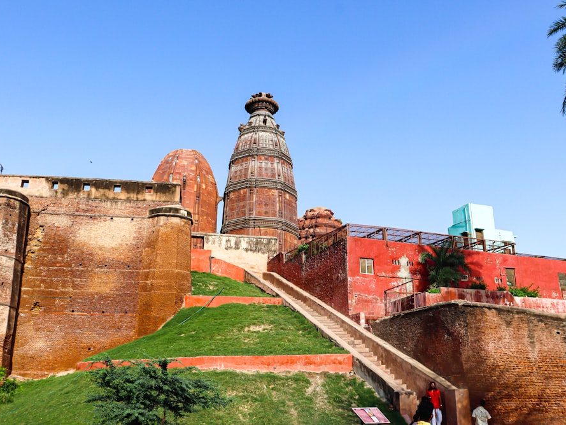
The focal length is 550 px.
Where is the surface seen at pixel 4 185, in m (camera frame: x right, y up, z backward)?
(-14.06, 1.38, -27.79)

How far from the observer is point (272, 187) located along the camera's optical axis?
4606 cm

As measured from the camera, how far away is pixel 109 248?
2722cm

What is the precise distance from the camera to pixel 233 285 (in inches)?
1213

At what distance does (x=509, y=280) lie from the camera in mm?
27740

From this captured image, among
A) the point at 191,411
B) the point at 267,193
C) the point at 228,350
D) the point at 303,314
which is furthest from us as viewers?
the point at 267,193

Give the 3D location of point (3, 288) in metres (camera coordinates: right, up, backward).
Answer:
(-12.29, -3.33, -24.22)

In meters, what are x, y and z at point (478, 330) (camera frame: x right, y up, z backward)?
(5.95, -3.58, -16.90)

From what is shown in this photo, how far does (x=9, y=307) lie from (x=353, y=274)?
50.1ft

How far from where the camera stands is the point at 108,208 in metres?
28.0

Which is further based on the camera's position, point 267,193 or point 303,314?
point 267,193

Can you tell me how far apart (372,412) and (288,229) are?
99.0 ft

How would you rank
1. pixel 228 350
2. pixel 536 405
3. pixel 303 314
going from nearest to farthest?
pixel 536 405
pixel 228 350
pixel 303 314

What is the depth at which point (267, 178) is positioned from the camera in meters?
46.4

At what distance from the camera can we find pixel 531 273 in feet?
92.8

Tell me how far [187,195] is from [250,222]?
620 centimetres

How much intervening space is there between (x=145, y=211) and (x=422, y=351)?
1578 centimetres

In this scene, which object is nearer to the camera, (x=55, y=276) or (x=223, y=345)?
(x=223, y=345)

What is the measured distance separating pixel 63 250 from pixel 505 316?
20.2 metres

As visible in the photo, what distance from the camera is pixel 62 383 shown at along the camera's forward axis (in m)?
20.3

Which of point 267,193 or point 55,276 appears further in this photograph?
point 267,193

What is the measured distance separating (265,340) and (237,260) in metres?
17.2

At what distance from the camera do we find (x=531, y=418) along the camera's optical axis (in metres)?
15.1
